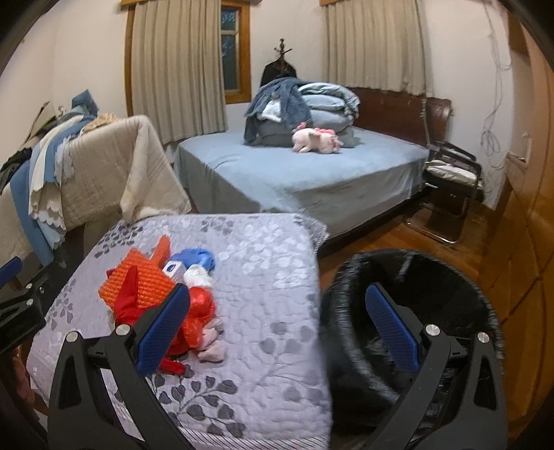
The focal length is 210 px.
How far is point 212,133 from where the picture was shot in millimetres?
2380

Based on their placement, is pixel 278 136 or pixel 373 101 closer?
pixel 278 136

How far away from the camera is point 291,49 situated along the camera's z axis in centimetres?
214.9

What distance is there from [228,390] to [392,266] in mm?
337

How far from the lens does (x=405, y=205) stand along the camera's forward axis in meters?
1.593

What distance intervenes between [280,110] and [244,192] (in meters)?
0.835

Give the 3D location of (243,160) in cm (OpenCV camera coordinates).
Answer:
(-18.6, -35.5, 108.4)

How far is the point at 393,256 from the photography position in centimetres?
35.8

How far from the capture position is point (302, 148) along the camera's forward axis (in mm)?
1247

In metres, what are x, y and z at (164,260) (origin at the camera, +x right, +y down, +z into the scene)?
(-0.202, 0.059, 0.335)

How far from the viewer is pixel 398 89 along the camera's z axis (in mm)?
1669

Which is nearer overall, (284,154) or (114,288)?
(114,288)

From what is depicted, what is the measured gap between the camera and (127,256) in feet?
0.823

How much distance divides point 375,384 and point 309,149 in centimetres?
125.9

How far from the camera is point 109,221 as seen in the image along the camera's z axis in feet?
1.855

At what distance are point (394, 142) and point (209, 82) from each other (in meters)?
2.165

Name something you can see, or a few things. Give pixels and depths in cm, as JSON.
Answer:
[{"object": "blue scrap", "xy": [195, 258], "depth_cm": 34.3}, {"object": "black-lined trash bin", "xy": [432, 273], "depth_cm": 34.8}, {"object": "ribbed orange sheet", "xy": [142, 280], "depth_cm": 23.6}]

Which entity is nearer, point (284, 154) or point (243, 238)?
point (243, 238)
